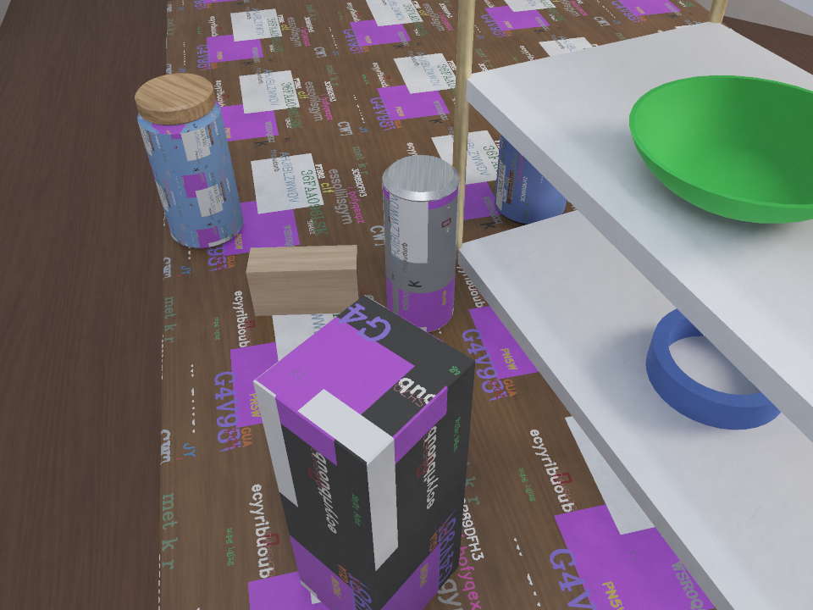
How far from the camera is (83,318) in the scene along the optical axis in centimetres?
165.3

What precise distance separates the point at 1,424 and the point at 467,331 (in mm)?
1220

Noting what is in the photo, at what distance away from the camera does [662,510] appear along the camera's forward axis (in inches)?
17.71

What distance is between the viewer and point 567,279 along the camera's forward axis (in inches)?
23.69

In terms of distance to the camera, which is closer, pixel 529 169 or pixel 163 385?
pixel 163 385

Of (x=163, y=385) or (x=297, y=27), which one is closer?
(x=163, y=385)

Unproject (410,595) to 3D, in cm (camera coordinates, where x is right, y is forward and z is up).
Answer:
(0.2, 39.2, -15.4)

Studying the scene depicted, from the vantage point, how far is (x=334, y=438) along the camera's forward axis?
11.21 inches

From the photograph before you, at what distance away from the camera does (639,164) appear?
1.451 feet

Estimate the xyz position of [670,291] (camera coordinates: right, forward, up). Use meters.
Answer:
(0.135, 0.378, 0.007)

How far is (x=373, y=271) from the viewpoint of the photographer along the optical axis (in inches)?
25.00

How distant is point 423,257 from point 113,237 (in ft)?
5.044

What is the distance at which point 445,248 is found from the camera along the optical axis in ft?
1.722

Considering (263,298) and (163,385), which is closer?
(163,385)

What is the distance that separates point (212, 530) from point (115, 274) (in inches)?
56.49

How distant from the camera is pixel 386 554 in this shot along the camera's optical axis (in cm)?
33.6

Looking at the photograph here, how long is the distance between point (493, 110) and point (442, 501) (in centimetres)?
26.9
